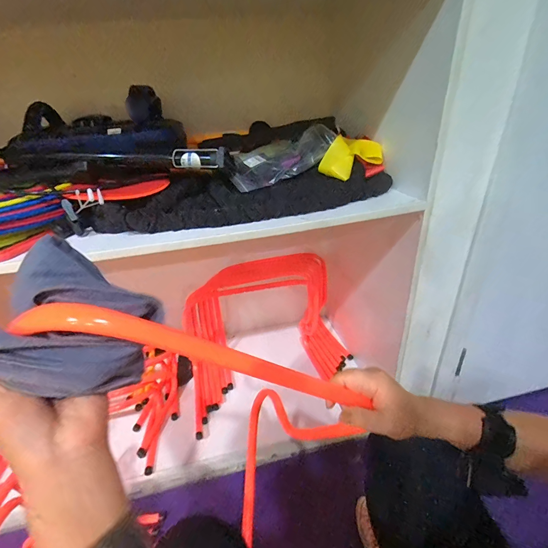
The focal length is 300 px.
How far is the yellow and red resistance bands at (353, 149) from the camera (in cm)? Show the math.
Edges: (317, 168), (384, 168)
Real size ~ 16.5 cm
Size in pixels = 384 - 317 = 67 px
Distance from the camera = focal length * real size / size in pixels = 300 * 16.5 / 67 = 73.9 cm
